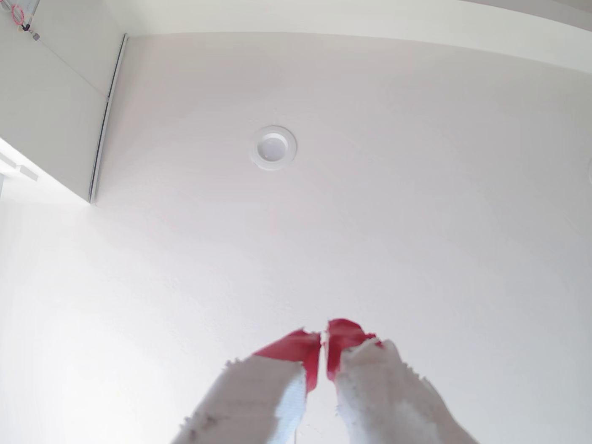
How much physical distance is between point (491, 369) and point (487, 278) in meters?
0.317

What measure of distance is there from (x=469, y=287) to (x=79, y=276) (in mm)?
1345

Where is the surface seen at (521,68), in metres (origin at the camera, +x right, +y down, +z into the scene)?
(0.893, -0.609, 1.782)

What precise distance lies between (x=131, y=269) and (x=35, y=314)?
436 mm

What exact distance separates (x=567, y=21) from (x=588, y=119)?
1.449ft

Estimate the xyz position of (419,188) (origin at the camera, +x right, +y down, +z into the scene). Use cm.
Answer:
(41.3, -11.3, 170.7)

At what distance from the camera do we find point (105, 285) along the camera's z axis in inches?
66.20

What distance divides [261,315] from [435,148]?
2.674 feet

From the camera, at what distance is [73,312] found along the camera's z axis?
166.9 cm

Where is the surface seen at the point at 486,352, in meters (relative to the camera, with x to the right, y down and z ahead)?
(0.649, 0.442, 1.613)

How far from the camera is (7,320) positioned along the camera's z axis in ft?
5.488

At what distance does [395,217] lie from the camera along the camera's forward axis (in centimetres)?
169.4

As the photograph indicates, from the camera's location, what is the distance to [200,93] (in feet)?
5.832

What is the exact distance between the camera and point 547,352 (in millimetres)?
1604

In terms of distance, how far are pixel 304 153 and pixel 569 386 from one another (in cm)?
130.3

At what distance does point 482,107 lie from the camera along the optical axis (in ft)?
5.750

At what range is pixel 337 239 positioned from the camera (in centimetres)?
168.8

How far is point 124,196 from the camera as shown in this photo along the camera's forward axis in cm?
172.9
